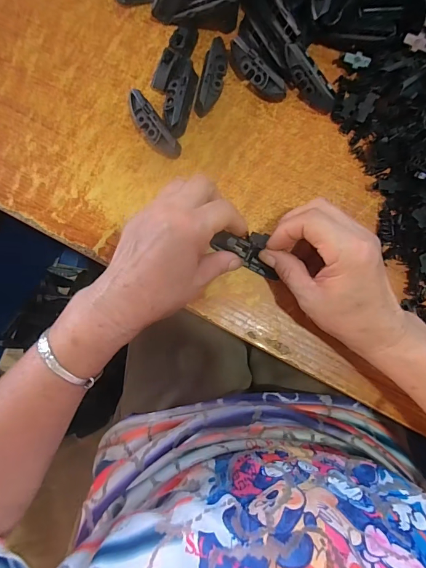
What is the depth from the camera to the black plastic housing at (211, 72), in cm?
33.9
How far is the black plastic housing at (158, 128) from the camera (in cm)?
33.1
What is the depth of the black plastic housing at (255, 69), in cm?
33.9
